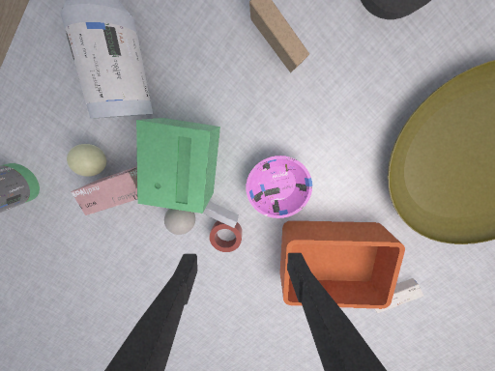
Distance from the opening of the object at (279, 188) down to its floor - 1.9 centimeters
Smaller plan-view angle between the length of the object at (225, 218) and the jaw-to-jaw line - 26°
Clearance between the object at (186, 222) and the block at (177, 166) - 1.7 centimeters
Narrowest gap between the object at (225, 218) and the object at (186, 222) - 1.2 centimeters
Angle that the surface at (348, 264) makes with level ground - 0°
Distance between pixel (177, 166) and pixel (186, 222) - 9.0 centimeters
